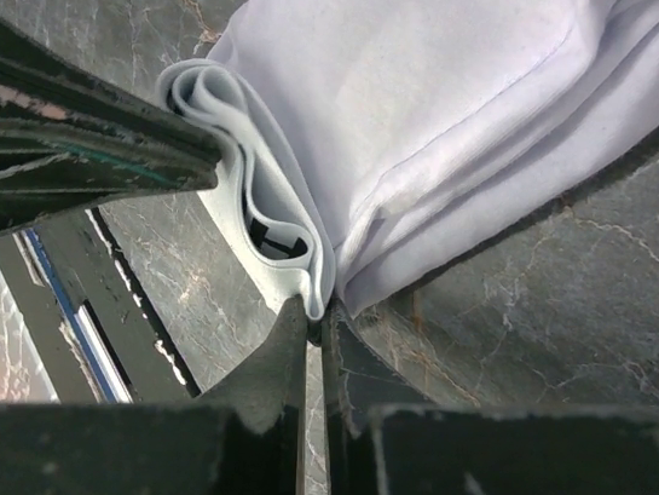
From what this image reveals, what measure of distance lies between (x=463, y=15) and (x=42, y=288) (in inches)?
10.72

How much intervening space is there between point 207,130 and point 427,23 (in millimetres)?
60

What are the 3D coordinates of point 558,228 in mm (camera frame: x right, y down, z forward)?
(52, -4, 119)

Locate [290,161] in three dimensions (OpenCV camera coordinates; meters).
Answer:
(-0.010, -0.022, 0.136)

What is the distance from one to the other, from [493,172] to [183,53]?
13.3cm

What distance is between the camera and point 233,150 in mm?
136

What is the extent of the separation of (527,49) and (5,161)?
11.9cm

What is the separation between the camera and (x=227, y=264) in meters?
0.195

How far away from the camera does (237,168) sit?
0.447 ft

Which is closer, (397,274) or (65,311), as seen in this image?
(397,274)

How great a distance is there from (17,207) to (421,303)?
0.113 metres

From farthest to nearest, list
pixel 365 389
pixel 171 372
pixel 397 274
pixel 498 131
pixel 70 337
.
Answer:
pixel 70 337 → pixel 171 372 → pixel 397 274 → pixel 498 131 → pixel 365 389

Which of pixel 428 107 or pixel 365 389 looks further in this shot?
pixel 428 107

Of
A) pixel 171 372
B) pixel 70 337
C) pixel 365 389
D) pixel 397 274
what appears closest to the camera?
pixel 365 389

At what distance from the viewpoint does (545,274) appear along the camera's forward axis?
0.122m

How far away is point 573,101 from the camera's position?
10.4 cm

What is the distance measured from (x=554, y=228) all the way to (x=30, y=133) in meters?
0.116

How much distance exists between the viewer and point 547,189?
0.114 meters

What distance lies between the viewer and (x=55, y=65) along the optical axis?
113mm

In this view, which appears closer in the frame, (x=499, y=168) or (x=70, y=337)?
(x=499, y=168)

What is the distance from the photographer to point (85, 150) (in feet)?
0.393

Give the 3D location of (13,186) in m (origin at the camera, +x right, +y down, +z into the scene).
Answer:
(-0.083, -0.016, 0.136)

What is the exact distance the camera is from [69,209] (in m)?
0.141
